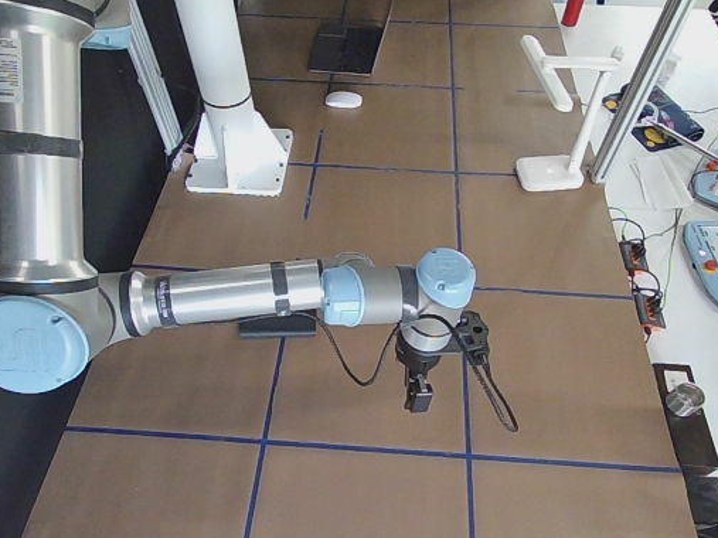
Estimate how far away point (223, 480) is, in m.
0.98
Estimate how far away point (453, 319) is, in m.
0.69
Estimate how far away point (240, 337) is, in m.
1.16
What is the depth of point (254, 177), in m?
1.43
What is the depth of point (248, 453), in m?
1.01
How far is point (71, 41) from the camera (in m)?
0.56
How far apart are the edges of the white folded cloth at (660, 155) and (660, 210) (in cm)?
21.7
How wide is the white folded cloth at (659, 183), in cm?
15.9
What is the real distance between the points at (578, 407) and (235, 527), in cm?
70.5
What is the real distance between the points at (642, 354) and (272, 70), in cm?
141.6
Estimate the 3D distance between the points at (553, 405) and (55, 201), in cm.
93.9
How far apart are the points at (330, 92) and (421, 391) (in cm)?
120.3
